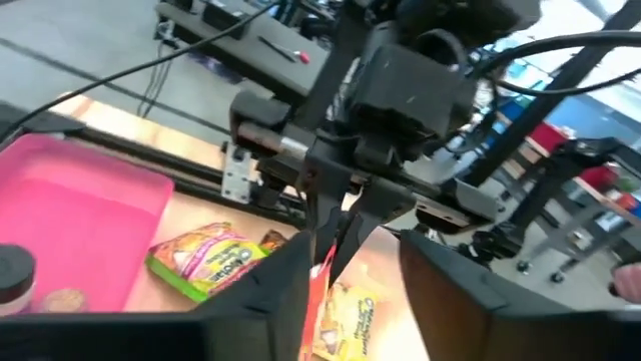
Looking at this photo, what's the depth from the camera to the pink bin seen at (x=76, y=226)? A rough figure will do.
I'd say 0.42 m.
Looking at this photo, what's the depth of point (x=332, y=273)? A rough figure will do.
I'd say 0.19 m.
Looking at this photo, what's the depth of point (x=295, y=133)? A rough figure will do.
I'd say 0.22 m.
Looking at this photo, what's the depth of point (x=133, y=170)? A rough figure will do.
I'd say 0.48 m.
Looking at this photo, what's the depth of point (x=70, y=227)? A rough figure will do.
I'd say 0.42 m.
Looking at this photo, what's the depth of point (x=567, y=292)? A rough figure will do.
I'd say 3.11 m.
